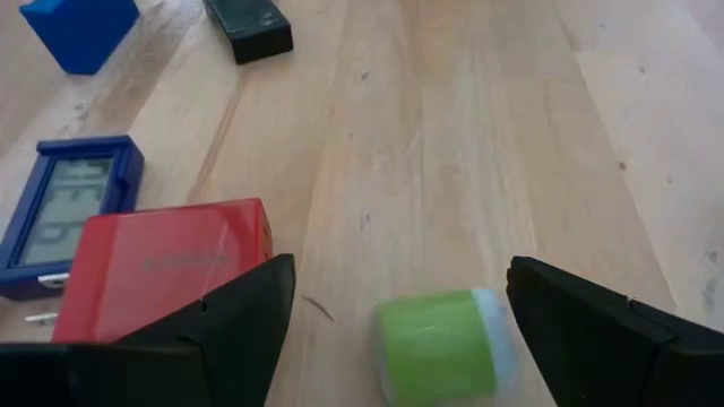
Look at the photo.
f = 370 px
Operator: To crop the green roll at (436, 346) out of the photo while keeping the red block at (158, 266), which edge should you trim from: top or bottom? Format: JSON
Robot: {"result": "bottom"}
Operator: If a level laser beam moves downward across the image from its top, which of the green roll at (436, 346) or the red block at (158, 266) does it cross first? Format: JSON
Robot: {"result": "the red block"}
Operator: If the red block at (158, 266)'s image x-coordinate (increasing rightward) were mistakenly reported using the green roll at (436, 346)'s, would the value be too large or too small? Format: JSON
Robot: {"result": "too large"}
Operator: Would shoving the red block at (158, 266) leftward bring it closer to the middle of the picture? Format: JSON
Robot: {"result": "no"}
